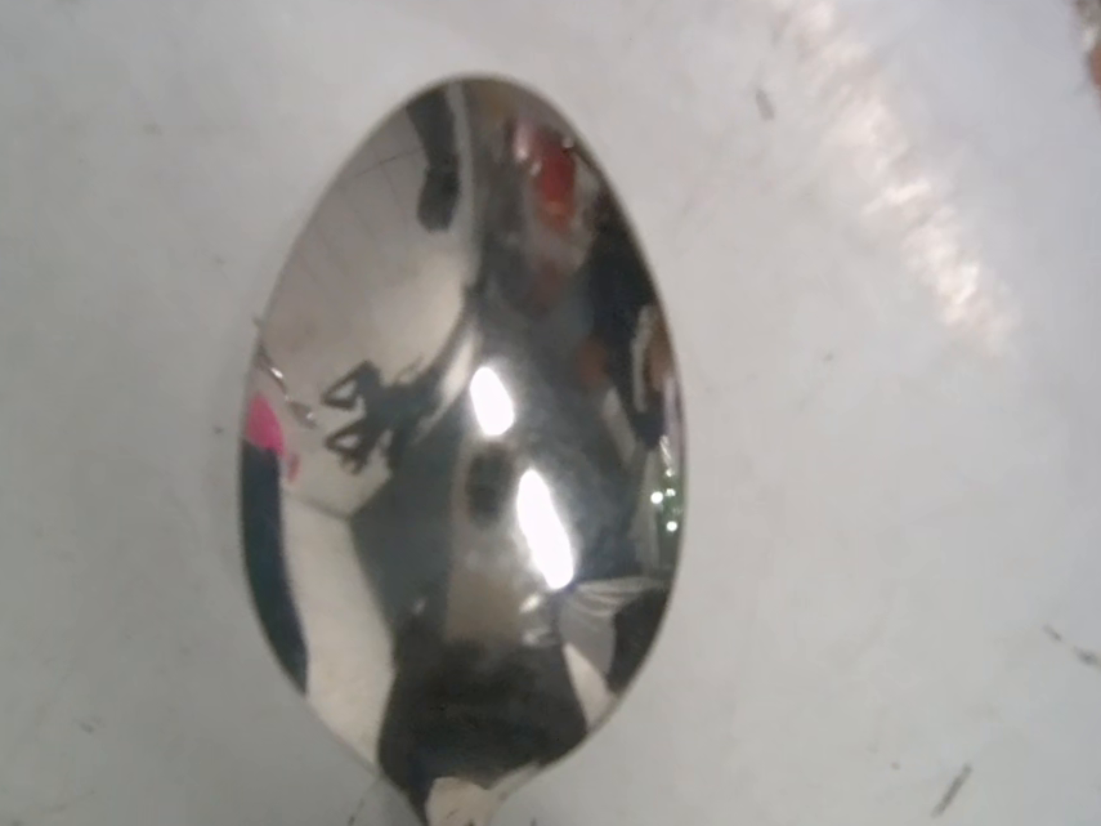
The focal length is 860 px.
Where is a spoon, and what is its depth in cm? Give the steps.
Position in the image: (461, 411)
Endpoints: (277, 666), (643, 666)
Apparent size = 643 − 277 = 366 px
True size ≈ 3.5 cm
Depth = focal length × true size ÷ apparent size = 860 × 3.5 ÷ 366 = 8.2 cm
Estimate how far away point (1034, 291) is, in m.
0.077
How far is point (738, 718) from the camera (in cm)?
8.8
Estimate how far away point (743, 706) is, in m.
0.088
